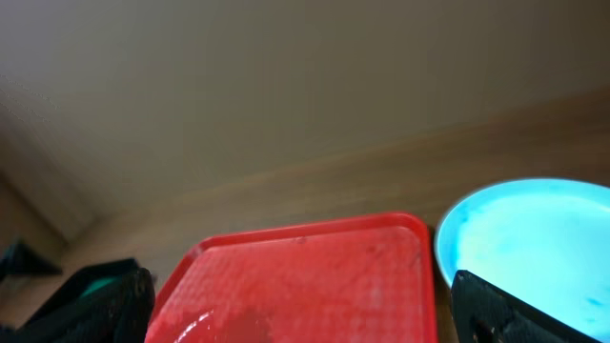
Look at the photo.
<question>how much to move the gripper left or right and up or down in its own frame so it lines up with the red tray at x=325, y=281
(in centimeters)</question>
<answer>The gripper should go 3 centimeters to the right and 20 centimeters down.</answer>
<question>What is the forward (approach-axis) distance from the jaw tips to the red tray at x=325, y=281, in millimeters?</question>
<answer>Looks like 208 millimeters.</answer>
